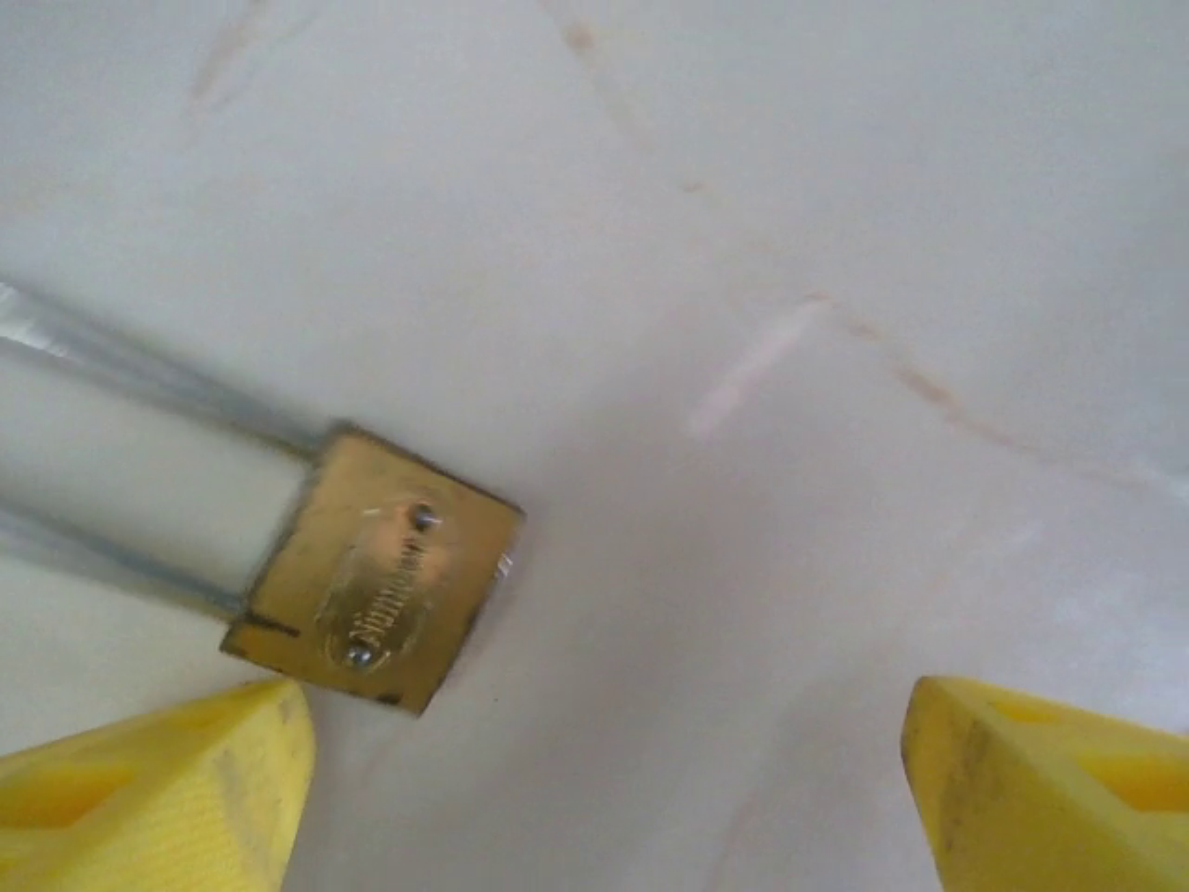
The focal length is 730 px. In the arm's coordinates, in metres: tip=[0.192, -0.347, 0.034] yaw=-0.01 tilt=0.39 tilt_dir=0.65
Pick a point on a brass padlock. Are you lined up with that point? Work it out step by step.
Brass padlock: pixel (381, 567)
Spot straight below the gripper: (571, 655)
Error right in the image: about -0.026 m
Error up in the image: about 0.020 m
Image right, in the arm's axes = (cos(yaw), sin(yaw)) = (cos(-0.01), sin(-0.01)) = (1.000, -0.010)
Image up, in the arm's axes = (-sin(yaw), cos(yaw)) = (0.010, 1.000)
Move = error right * image right + error up * image up = -0.026 * (1.000, -0.010) + 0.020 * (0.010, 1.000) = (-0.026, 0.020) m
Goal = tip + move = (0.192, -0.347) + (-0.026, 0.020) = (0.166, -0.327) m
Distance to move = sqrt((-0.026)^2 + 0.020^2) = 0.033 m
Lined up (within 0.02 m)? 0.033 >= 0.02, so no
